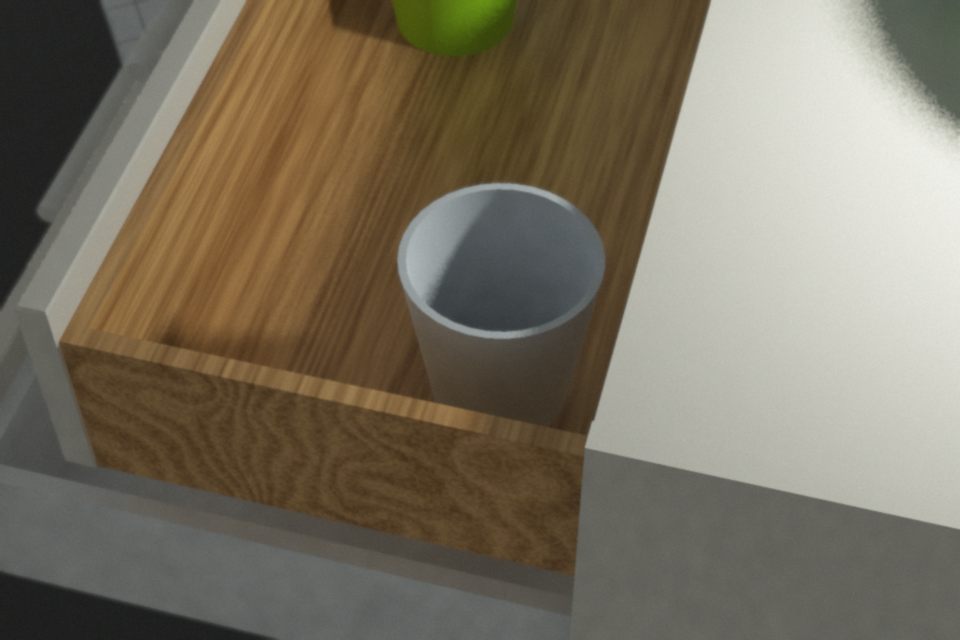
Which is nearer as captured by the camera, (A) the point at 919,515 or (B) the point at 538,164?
(A) the point at 919,515

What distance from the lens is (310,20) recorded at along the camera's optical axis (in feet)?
2.45

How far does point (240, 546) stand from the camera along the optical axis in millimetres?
647

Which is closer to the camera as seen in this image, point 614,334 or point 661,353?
point 661,353

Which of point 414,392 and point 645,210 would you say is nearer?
point 414,392

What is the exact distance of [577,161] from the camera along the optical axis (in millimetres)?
727

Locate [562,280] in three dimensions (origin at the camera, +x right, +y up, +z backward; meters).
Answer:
(0.031, 0.015, -0.624)

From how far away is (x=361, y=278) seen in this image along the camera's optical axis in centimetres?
68.4

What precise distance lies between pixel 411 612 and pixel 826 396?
0.21 meters

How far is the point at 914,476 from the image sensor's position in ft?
1.64

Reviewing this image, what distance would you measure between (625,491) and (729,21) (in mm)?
207

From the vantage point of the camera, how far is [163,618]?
5.772 feet

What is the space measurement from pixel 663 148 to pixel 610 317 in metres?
0.10

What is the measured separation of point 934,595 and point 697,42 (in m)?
0.34

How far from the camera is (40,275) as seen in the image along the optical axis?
568mm

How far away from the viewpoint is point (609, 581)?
1.839 ft

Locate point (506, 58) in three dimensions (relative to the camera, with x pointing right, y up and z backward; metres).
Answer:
(0.012, 0.120, -0.769)
